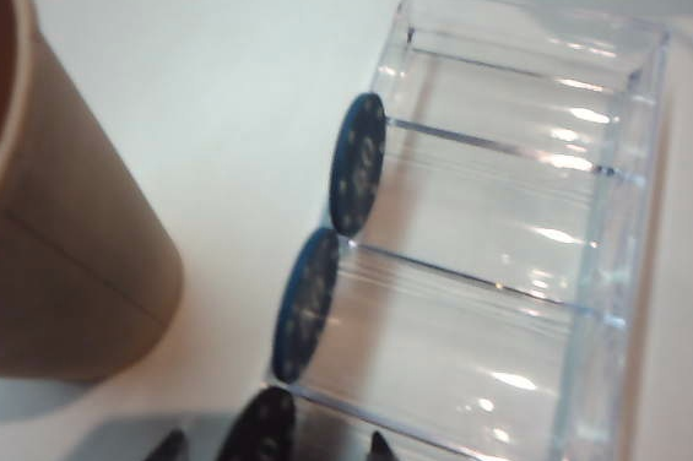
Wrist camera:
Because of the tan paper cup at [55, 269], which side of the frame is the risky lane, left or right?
Left.
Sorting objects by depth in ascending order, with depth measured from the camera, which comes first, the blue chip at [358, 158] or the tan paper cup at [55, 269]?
The tan paper cup.
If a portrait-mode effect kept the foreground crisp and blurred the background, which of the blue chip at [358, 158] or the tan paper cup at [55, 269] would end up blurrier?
The blue chip.
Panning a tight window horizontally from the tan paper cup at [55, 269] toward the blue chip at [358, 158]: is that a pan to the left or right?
Right.
